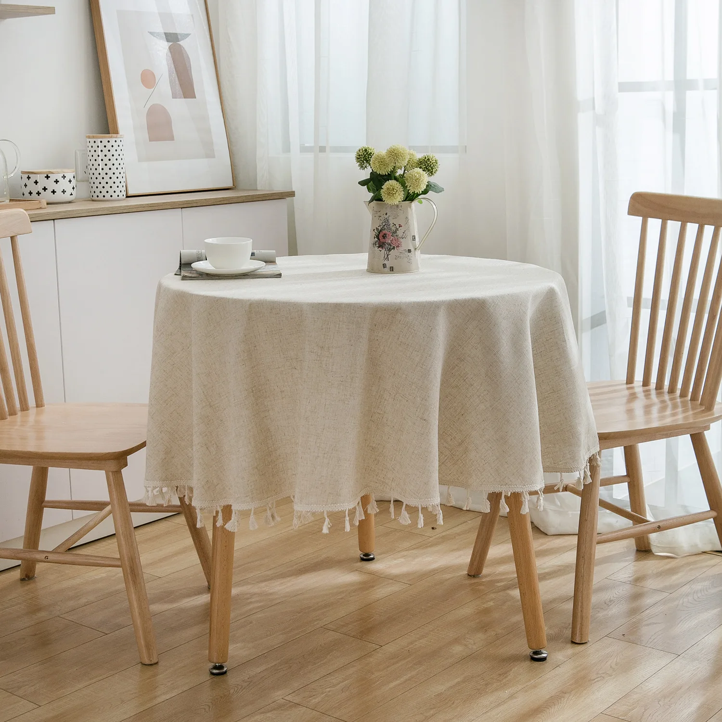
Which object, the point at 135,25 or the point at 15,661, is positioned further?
the point at 135,25

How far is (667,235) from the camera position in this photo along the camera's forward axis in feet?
8.00

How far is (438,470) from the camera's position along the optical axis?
5.81 feet

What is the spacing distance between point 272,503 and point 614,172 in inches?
52.8

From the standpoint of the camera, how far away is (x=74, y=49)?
9.48ft

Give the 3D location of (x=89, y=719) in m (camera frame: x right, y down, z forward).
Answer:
(-0.50, 0.66, 1.76)

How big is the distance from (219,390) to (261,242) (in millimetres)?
1348

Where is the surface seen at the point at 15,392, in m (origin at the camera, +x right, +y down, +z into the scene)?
(-0.89, 0.08, 2.46)

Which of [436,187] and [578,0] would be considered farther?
[578,0]

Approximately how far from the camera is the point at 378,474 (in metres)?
1.77

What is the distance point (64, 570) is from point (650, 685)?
1480mm

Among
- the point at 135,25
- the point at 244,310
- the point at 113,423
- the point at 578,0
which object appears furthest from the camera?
the point at 135,25

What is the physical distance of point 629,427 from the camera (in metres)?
1.99

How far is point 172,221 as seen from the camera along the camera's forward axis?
277cm

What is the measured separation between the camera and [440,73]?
110 inches

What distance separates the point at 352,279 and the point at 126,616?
951 mm

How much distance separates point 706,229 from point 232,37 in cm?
171

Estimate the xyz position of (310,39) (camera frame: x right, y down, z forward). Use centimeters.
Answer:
(-16, -104, 309)

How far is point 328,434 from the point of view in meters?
1.72

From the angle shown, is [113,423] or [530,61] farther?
[530,61]

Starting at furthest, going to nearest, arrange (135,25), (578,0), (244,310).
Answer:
(135,25)
(578,0)
(244,310)

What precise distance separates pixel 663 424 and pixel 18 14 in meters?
2.03

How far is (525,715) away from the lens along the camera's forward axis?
1.75m
